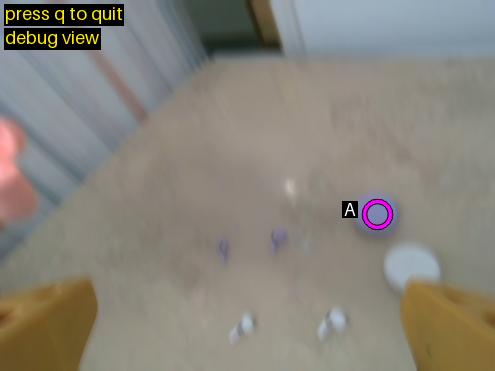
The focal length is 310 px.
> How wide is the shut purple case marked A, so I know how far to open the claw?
Approx. 4.9 cm.
